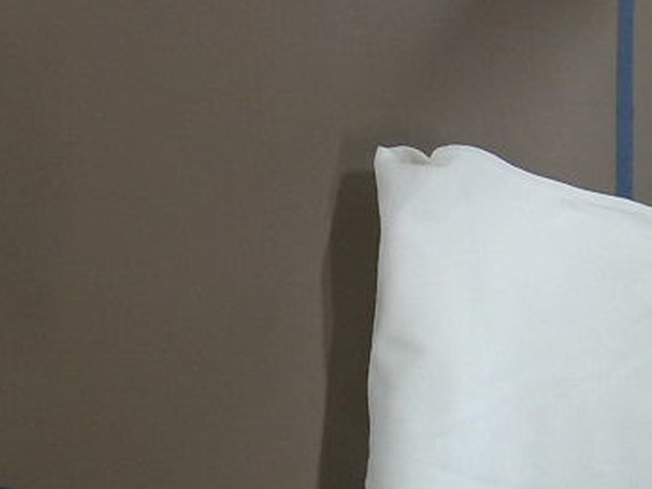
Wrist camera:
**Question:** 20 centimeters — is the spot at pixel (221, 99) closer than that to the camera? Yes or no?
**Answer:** No

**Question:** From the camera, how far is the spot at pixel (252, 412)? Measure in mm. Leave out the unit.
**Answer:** 338

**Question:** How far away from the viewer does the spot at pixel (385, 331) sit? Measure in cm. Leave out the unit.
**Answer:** 36.0

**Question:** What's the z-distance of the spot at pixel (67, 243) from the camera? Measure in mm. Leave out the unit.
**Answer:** 332

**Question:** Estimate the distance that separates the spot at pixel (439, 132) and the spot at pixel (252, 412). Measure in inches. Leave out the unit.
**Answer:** 6.5

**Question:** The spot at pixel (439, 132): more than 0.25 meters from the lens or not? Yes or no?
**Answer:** Yes

